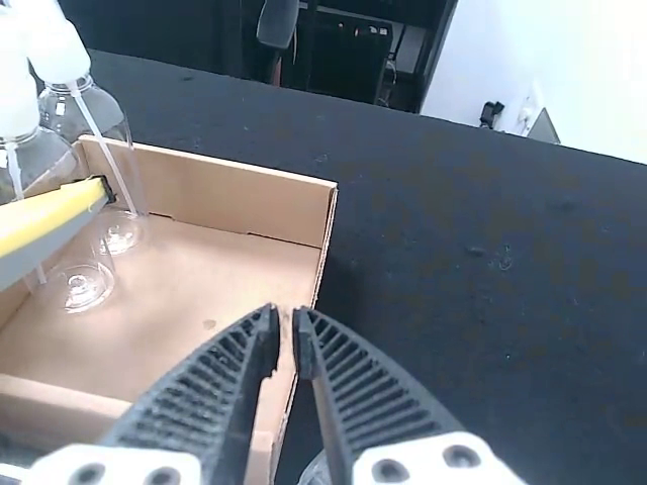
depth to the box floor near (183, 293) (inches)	10.0
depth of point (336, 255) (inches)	11.4
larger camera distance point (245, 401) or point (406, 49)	point (406, 49)
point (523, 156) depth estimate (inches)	15.7
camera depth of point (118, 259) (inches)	10.5
